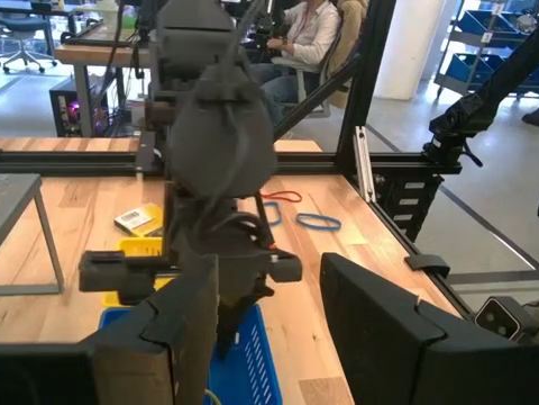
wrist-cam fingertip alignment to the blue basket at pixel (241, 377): left 1 centimeter and down 23 centimeters
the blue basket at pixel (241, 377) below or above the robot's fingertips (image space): below
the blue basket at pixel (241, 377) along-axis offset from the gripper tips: 18 centimeters
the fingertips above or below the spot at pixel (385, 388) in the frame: above
